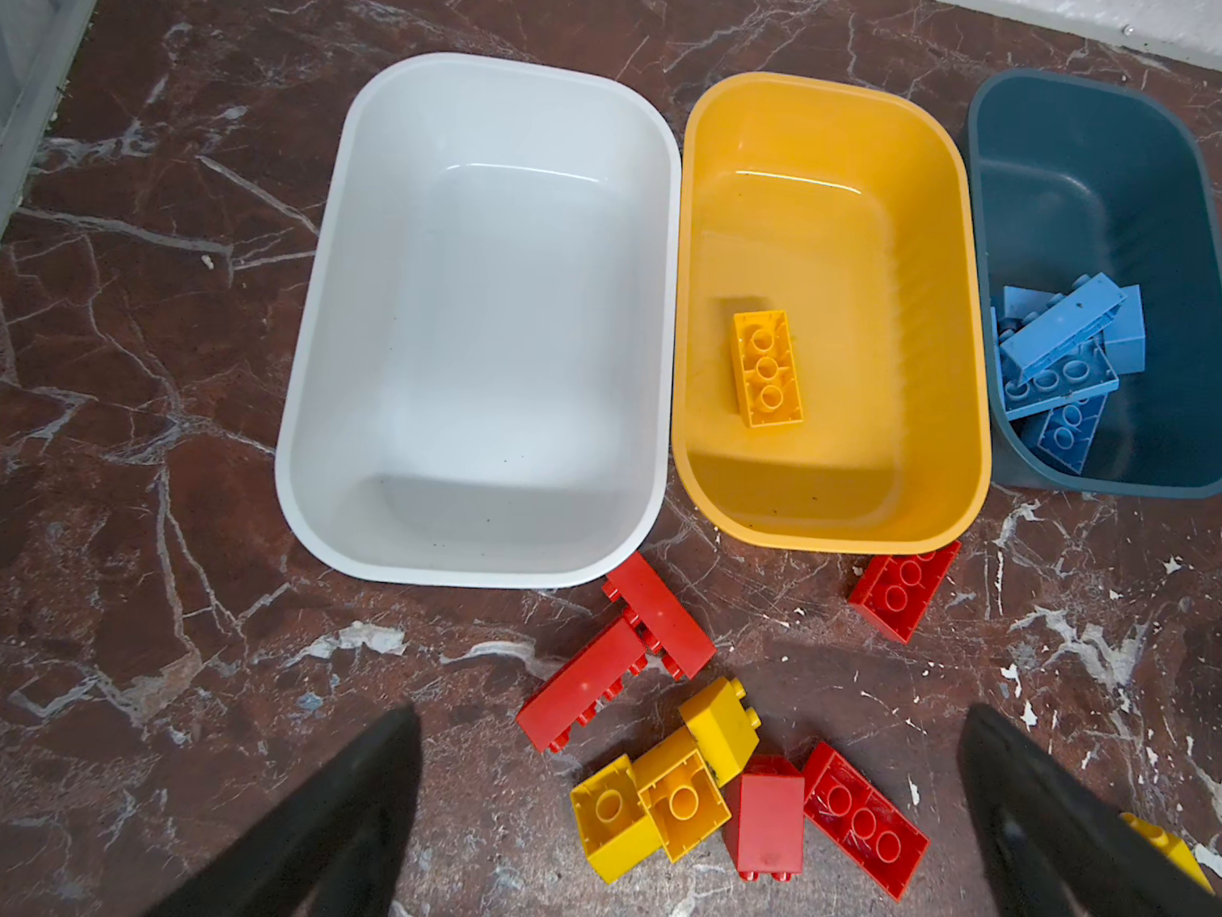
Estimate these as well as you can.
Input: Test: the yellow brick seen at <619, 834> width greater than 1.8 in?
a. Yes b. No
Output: b
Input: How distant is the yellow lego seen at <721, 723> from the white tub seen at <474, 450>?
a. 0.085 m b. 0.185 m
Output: b
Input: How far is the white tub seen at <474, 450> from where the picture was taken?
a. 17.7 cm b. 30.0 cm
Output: b
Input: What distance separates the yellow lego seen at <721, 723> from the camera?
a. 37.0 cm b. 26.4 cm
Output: b
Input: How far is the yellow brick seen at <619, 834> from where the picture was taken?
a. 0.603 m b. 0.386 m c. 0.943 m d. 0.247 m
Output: d
